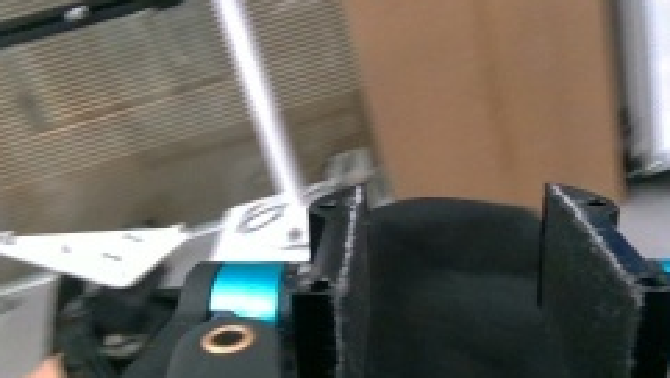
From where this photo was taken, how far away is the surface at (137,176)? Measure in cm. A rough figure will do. about 281 centimetres
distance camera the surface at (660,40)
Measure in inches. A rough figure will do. about 67 inches
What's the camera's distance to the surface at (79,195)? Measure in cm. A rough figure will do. about 284 centimetres
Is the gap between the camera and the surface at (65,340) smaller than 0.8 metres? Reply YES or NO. YES
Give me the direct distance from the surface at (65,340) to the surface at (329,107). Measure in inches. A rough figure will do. about 92 inches
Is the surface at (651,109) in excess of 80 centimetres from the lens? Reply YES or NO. YES
